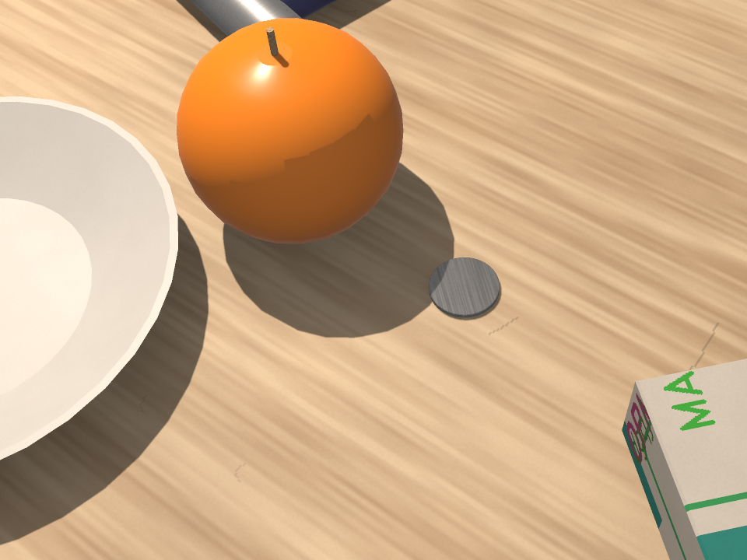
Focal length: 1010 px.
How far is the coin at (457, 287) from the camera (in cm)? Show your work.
True size ≈ 2.5 cm
Edge pixels: (429, 287), (499, 287)
Size in pixels = 499 - 429 = 70 px
Depth = focal length · true size / size in pixels = 1010 · 2.5 / 70 = 36.1 cm
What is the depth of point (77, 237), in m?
0.383
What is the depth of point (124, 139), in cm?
38.4
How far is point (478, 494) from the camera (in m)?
0.315
